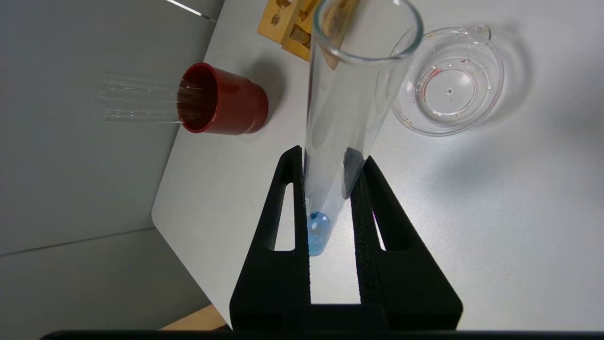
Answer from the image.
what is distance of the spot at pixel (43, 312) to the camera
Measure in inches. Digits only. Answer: 21.7
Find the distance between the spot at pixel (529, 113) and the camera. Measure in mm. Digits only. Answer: 248
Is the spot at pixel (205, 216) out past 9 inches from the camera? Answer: Yes.
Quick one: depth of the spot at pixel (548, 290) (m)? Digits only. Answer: 0.242
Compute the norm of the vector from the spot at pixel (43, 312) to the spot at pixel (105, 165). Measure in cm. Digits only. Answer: 32.0
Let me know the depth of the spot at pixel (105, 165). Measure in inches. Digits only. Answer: 18.9
